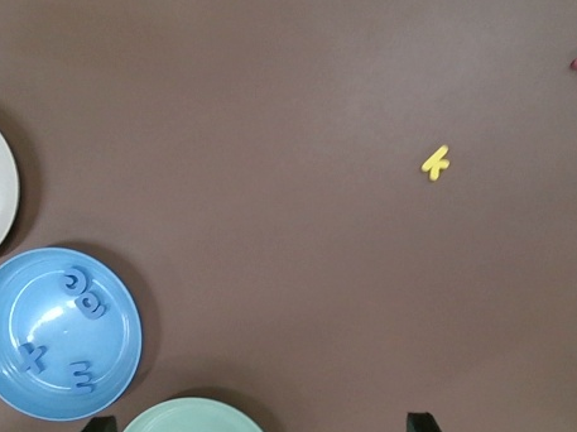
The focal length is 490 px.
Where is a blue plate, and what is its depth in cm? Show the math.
Position in the image: (56, 327)
Edge pixels: (56, 248), (56, 420)
Apparent size = 420 - 248 = 172 px
Physical size ≈ 19.7 cm
Depth = focal length · physical size / apparent size = 490 · 19.7 / 172 = 56.1 cm
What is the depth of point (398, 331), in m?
0.55
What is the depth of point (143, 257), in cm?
55.8
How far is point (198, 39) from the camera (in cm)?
53.6
